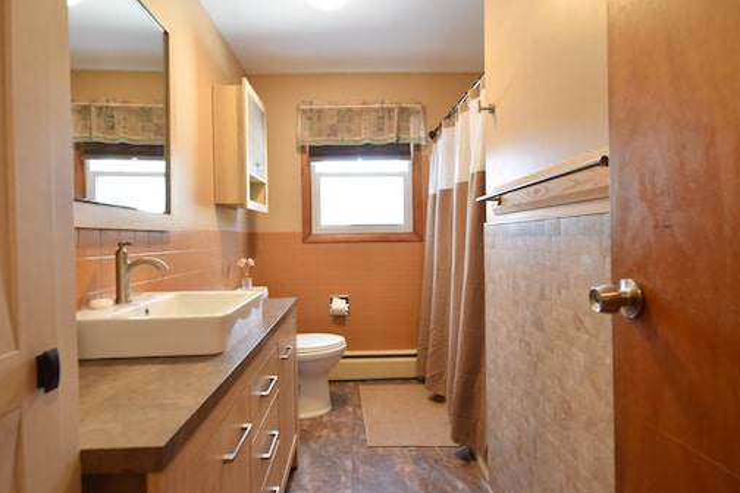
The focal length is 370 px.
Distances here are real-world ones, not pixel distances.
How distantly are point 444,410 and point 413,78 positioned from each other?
242 cm

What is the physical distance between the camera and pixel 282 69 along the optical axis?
278 cm

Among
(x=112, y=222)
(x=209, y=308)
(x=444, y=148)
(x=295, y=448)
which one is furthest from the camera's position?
(x=444, y=148)

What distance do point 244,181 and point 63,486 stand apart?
1763mm

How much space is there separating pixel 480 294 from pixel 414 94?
178cm

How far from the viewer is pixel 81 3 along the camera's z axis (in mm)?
1098

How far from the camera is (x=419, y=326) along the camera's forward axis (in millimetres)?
2866

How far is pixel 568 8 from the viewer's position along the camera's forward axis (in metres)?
0.95

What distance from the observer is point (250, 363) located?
3.41 ft

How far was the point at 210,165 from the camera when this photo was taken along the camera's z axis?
205cm

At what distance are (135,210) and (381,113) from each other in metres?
1.99

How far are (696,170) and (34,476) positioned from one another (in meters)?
0.92

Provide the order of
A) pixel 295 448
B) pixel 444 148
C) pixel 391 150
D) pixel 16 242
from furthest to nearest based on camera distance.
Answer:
pixel 391 150
pixel 444 148
pixel 295 448
pixel 16 242

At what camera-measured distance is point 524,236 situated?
1221 millimetres

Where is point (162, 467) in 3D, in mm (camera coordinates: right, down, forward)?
(-316, 335, 566)

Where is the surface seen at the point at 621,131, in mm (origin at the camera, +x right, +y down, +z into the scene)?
(426, -196, 635)

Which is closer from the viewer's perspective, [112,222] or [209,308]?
[112,222]

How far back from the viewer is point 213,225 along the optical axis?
2.09 m

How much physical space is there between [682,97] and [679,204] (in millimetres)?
144

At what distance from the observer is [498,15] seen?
1.44 m

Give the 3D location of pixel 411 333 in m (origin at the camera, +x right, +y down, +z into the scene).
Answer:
(0.33, 0.68, 2.95)

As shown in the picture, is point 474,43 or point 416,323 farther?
point 416,323

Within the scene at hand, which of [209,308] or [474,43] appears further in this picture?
[474,43]
